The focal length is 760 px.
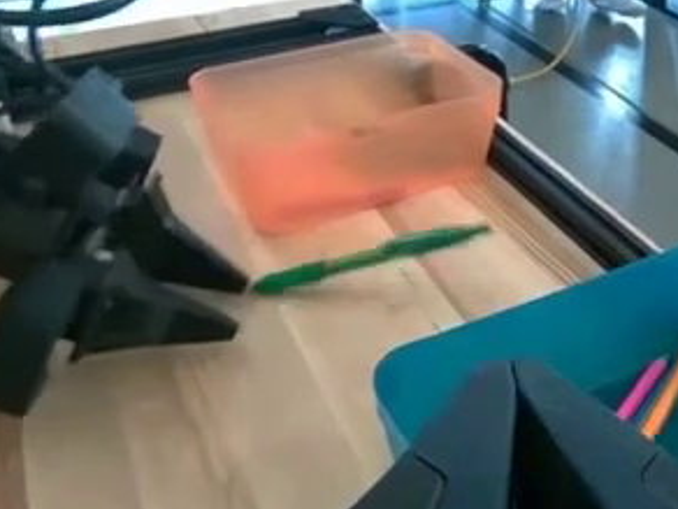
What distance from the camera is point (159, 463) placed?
348 millimetres

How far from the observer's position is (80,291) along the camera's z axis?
1.123ft

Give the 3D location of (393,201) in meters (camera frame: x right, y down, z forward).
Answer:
(0.038, -0.036, 0.502)

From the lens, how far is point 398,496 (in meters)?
0.065

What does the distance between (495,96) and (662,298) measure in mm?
197

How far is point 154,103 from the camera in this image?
2.110 feet

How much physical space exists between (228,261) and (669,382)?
237mm

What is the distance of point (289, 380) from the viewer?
0.381 m

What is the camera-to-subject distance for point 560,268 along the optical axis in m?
0.433

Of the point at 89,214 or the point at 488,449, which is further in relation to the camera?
the point at 89,214

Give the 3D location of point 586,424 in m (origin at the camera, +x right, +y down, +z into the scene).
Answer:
(0.027, 0.018, 0.079)

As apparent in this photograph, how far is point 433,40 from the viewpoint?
57.8 centimetres

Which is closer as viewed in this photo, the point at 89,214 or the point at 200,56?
the point at 89,214

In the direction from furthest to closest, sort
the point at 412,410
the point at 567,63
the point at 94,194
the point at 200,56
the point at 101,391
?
the point at 567,63 > the point at 200,56 > the point at 101,391 > the point at 94,194 > the point at 412,410

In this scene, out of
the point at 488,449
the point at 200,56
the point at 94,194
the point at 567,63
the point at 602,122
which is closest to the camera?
the point at 488,449

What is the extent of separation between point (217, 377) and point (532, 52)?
274.9cm

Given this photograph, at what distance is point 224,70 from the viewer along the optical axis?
0.534 m

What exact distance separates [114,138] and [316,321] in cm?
13.9

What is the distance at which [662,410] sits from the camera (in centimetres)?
31.9

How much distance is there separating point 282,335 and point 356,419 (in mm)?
73

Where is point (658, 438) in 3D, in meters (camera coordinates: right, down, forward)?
(0.145, 0.084, 0.324)

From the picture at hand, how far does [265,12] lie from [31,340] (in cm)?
52.4
